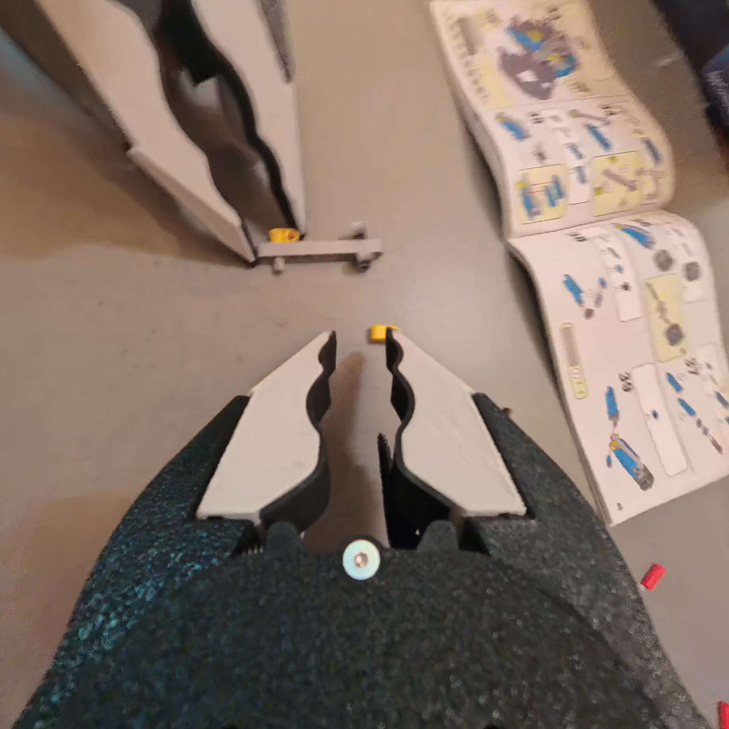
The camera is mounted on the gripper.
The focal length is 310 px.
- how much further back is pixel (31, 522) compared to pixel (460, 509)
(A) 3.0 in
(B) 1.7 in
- (A)
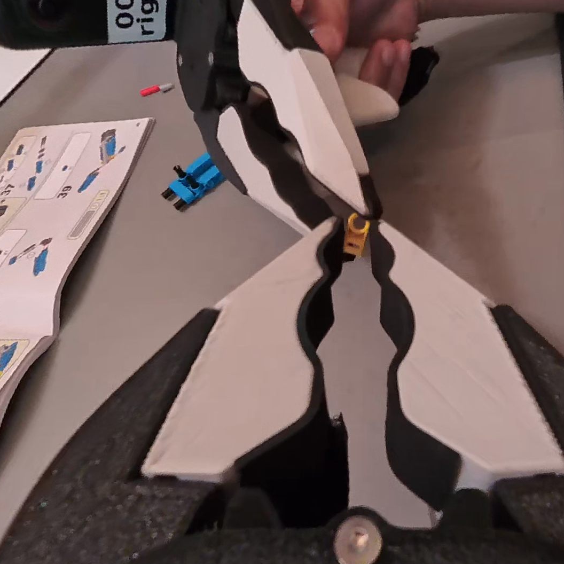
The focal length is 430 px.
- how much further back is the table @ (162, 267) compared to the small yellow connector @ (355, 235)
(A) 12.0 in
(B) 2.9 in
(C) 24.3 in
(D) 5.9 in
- (D)
